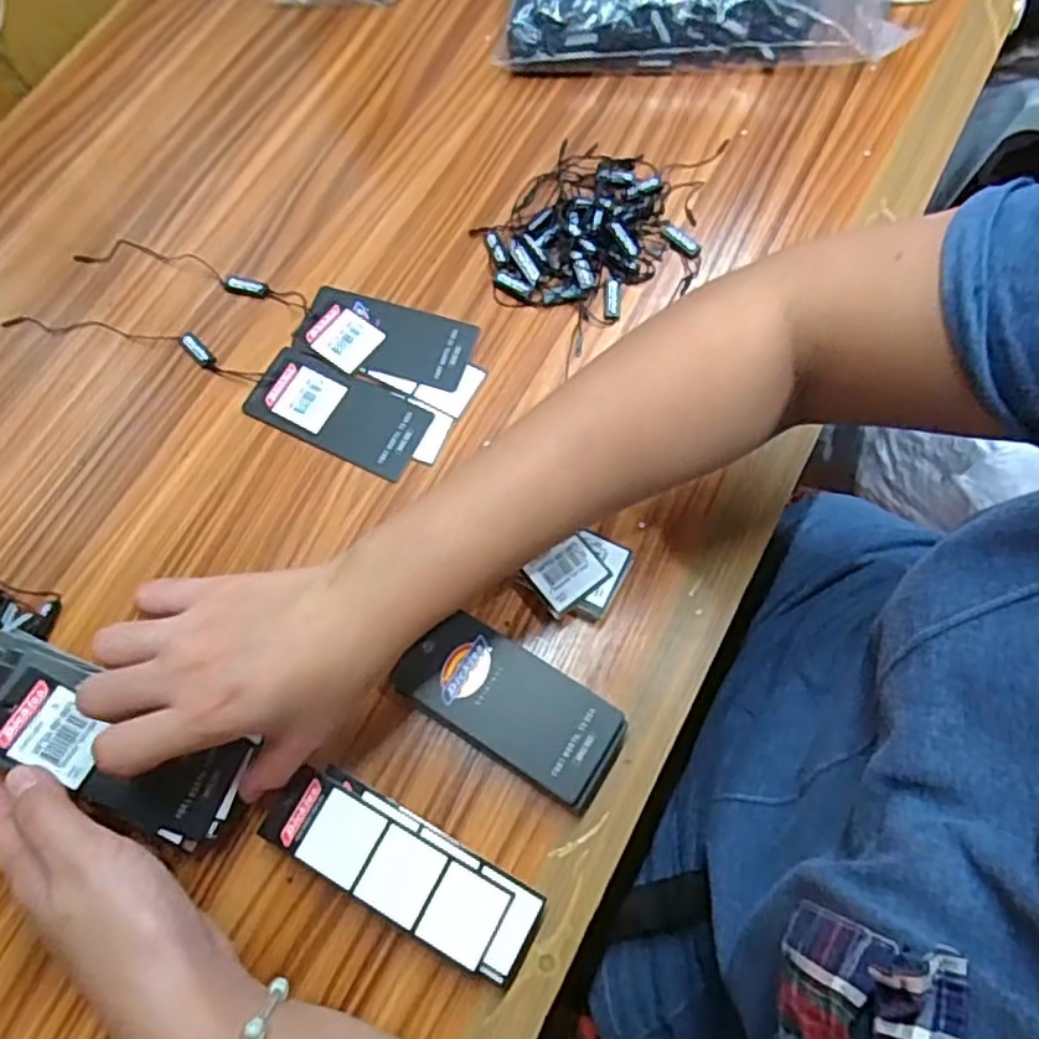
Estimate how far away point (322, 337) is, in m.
0.48
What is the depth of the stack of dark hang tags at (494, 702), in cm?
37.8
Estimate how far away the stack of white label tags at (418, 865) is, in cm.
35.6
